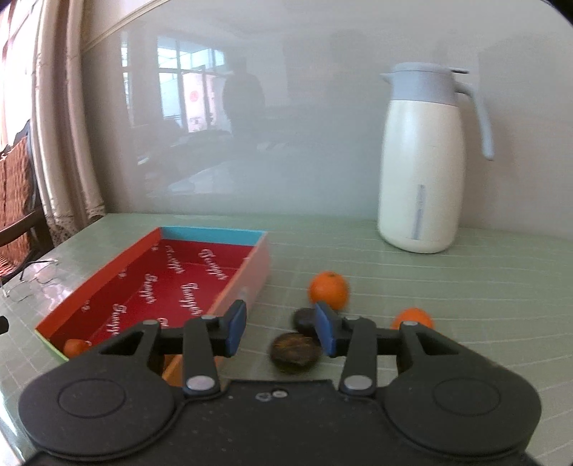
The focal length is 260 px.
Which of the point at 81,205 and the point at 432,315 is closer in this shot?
the point at 432,315

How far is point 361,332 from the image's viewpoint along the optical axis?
83 mm

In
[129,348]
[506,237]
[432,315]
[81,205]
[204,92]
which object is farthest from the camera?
[81,205]

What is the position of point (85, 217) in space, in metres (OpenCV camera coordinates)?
(-0.581, -0.079, 0.639)

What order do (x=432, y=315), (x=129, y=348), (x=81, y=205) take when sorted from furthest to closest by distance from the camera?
(x=81, y=205) → (x=432, y=315) → (x=129, y=348)

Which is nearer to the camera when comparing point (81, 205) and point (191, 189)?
point (191, 189)

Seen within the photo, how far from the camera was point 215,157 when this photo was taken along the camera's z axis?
1.720ft

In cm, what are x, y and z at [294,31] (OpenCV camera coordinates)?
(2.3, -37.5, 36.5)

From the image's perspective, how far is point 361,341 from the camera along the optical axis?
0.077 meters

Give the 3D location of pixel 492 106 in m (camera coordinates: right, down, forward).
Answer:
(0.366, -0.238, 0.309)

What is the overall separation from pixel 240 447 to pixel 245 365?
0.191m

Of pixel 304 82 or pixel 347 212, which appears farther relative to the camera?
pixel 347 212

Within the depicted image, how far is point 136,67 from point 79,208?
0.431 m

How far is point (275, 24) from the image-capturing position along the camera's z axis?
367mm

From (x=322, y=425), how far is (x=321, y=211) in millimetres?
475

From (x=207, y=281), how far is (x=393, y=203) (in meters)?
0.269

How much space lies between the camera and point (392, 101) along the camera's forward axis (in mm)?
308

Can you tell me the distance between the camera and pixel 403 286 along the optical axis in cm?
29.1

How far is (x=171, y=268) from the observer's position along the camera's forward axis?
14.13 inches

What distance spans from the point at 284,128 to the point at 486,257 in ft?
1.328

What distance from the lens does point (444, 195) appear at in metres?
0.303

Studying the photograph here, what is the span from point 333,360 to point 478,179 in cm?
41.0

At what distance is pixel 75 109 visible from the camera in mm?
496
